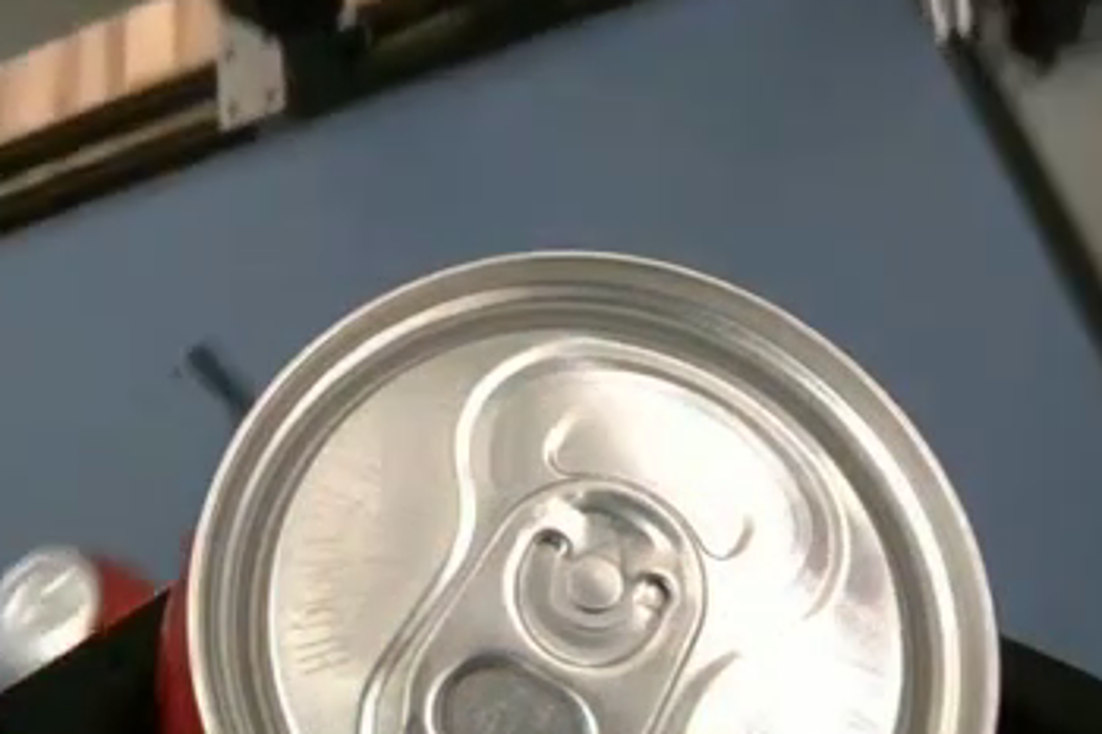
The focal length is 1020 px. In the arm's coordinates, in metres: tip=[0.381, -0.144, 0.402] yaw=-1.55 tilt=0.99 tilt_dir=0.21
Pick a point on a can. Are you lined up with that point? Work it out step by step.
Can: pixel (590, 631)
Where the gripper would land if lowered straight down: (534, 628)
Error right in the image ≈ 0.011 m
Error up in the image ≈ -0.017 m
Image right, in the arm's axes = (cos(yaw), sin(yaw)) = (cos(-1.55), sin(-1.55)) = (0.021, -1.000)
Image up, in the arm's axes = (-sin(yaw), cos(yaw)) = (1.000, 0.021)
Move = error right × image right + error up × image up = 0.011 × (0.021, -1.000) + (-0.017) × (1.000, 0.021) = (-0.017, -0.011) m
New position = tip + move = (0.381, -0.144) + (-0.017, -0.011) = (0.364, -0.155) m
Distance to move = √((-0.017)² + (-0.011)²) = 0.02025 m
Lined up (within 0.02 m)? 0.02025 ≥ 0.02, so no
